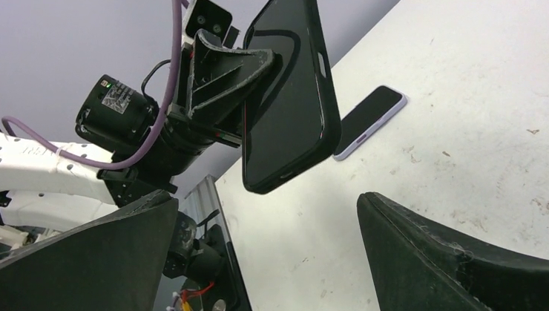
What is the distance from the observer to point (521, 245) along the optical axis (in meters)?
0.30

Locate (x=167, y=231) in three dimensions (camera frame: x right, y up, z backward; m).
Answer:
(-0.046, -0.033, -0.138)

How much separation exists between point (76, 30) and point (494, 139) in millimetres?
710

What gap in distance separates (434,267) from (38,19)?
0.74 meters

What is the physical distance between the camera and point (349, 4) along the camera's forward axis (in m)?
0.74

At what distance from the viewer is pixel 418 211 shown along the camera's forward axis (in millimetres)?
394

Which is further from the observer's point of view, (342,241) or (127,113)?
(342,241)

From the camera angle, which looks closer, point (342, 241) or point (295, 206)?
point (342, 241)

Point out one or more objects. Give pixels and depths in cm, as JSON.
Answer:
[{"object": "phone", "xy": [370, 121], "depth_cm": 53.3}, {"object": "white desk", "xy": [479, 91], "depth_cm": 44.0}, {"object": "case", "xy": [289, 91], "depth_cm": 19.0}]

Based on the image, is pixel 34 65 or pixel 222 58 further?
pixel 34 65

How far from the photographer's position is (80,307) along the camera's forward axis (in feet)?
0.24

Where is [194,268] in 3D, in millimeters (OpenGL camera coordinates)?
(-132, -184, -523)

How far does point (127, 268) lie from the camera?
99mm

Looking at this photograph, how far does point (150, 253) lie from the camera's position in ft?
0.39

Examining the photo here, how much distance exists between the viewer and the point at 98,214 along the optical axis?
45.9cm

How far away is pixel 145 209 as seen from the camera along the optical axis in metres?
0.12

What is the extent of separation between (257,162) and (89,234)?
117 millimetres

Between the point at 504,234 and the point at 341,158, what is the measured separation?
25.8cm
